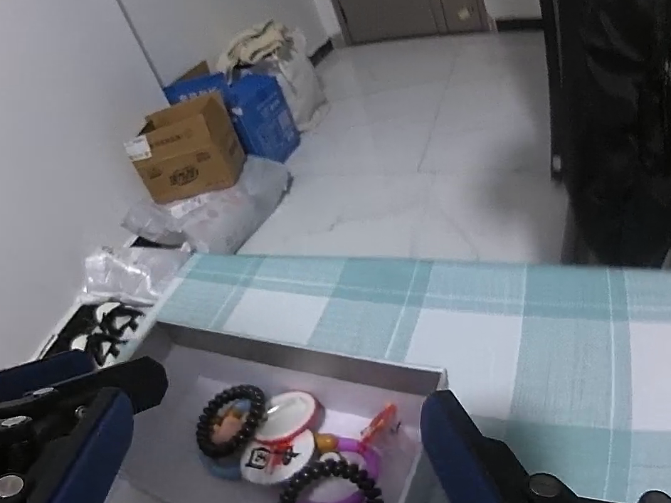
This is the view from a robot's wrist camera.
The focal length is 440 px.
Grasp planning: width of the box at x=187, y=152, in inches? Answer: Close to 11.5 inches.
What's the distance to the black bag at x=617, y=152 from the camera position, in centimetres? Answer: Its depth is about 30.6 centimetres.
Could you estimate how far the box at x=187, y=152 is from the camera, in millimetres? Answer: The camera is 1119 millimetres from the box at x=187, y=152.
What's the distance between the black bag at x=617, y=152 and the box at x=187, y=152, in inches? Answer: Estimated: 39.7 inches.
